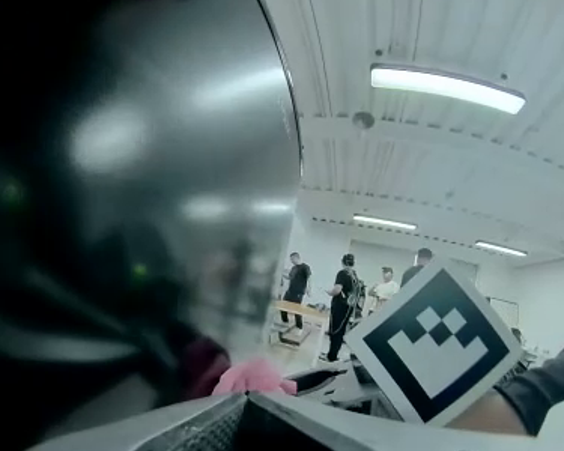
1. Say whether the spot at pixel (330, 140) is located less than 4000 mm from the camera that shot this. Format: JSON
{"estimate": true}
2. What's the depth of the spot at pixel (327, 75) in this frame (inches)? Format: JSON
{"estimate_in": 81}
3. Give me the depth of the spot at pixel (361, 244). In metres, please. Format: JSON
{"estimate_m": 5.33}
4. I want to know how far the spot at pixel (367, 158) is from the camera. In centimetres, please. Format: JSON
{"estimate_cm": 319}
